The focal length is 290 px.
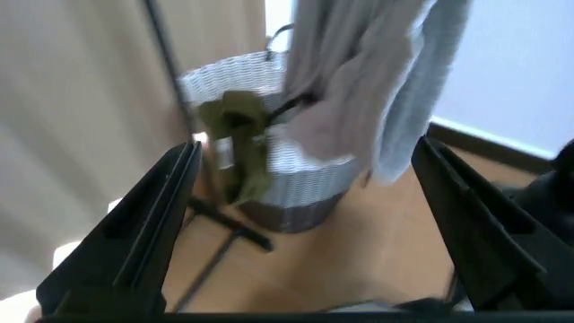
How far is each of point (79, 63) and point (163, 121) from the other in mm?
324

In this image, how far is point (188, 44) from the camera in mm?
942

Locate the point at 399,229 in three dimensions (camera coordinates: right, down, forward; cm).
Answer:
(37.7, 21.9, 93.9)

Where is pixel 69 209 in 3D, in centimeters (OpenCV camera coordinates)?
(-59.3, 13.3, 80.4)

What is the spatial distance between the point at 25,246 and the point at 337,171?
2.684ft

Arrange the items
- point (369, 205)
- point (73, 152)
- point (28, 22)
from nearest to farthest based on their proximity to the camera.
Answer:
1. point (28, 22)
2. point (73, 152)
3. point (369, 205)

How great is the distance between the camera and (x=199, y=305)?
785mm

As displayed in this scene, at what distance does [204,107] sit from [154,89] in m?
0.40

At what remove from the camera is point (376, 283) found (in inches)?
32.55

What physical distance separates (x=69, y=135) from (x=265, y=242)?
0.60m

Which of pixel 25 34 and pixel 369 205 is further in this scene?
pixel 369 205

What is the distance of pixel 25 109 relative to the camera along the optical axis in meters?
0.63

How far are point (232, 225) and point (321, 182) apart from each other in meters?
0.36

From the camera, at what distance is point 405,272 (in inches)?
33.35

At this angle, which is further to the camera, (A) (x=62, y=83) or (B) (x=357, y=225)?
(B) (x=357, y=225)

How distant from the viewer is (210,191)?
40.14 inches

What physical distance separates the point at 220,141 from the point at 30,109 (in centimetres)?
44.2

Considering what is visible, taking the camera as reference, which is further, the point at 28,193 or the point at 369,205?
the point at 369,205

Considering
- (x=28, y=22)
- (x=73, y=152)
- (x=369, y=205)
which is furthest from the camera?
(x=369, y=205)

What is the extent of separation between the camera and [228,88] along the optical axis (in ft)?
2.67

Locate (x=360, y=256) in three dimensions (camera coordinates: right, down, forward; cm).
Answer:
(23.3, 28.6, 87.8)

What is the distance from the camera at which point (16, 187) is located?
67.2cm

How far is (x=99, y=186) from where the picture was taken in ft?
2.84
